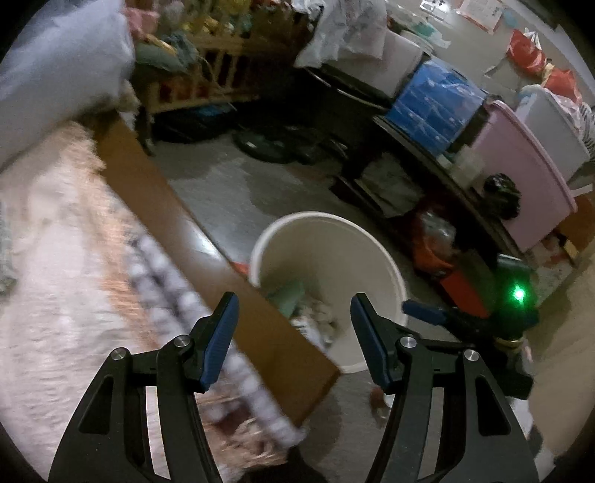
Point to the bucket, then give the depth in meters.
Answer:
(327,223), 0.412 meters

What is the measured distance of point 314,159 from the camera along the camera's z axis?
1.197 m

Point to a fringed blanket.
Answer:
[56,278]

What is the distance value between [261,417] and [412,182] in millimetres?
973

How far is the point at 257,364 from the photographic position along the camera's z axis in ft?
0.499

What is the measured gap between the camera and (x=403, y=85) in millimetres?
799

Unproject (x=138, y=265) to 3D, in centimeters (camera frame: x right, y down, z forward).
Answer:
(-11.6, 1.7, 14.1)

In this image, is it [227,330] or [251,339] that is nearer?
[227,330]

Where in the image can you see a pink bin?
[521,178]

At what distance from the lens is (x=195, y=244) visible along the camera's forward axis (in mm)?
194

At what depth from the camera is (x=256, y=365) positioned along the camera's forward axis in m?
0.151

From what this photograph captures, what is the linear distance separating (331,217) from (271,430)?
347mm

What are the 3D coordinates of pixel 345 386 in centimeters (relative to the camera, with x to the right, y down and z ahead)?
(15.4, 43.4, 58.4)

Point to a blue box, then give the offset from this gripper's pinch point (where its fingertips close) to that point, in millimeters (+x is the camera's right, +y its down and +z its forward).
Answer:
[435,100], offset (536, -578, 490)

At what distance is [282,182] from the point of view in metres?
1.017

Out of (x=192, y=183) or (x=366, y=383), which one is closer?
(x=366, y=383)

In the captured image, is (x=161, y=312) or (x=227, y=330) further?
(x=161, y=312)

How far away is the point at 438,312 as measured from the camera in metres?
0.221

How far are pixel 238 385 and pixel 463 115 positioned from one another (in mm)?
983

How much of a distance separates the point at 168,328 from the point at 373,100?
1.056 m

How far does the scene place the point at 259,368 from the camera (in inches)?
5.93
